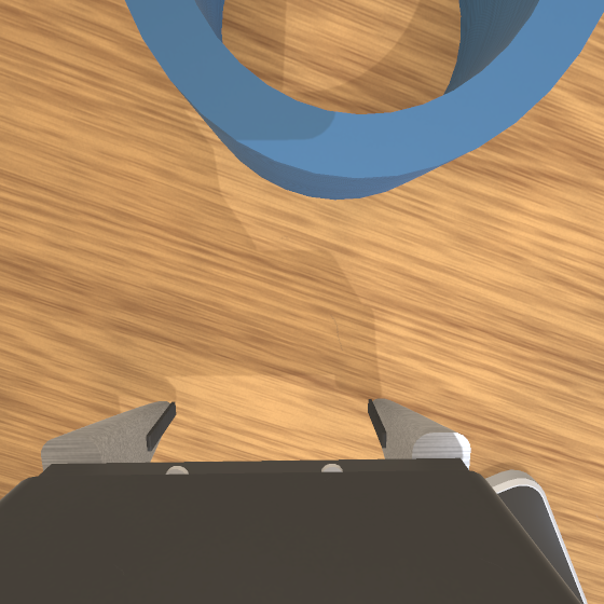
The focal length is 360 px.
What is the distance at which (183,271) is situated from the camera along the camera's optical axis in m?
0.13

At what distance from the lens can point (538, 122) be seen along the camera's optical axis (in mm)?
119

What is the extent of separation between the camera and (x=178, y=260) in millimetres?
127

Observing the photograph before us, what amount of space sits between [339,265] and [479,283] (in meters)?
0.05

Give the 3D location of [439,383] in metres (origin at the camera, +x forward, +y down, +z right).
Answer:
(0.136, 0.031, 0.052)

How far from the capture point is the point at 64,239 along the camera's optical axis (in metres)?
0.13

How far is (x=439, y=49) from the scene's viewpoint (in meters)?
0.12

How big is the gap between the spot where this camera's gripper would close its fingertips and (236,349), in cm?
2.4

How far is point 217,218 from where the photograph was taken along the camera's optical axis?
4.90 inches

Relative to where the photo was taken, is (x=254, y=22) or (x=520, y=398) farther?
(x=520, y=398)

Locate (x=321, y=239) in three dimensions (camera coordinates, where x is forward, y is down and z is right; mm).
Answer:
(126, -22, 7)

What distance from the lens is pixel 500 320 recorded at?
13.2cm

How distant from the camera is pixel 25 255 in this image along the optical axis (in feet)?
0.41

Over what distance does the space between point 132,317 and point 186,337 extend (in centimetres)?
2.1

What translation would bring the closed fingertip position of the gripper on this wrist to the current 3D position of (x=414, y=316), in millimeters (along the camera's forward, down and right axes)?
(0, -33, 52)

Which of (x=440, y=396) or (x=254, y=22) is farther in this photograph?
(x=440, y=396)

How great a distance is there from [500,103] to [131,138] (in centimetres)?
10.9

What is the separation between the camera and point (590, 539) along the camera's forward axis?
149 mm

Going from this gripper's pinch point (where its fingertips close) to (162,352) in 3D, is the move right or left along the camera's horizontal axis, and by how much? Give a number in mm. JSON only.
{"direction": "left", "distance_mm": 41}

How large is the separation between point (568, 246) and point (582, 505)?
10.6 cm

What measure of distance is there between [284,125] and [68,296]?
103mm

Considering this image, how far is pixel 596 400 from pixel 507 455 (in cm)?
3.9

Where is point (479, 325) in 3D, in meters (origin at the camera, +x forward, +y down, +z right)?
(0.132, 0.009, 0.065)
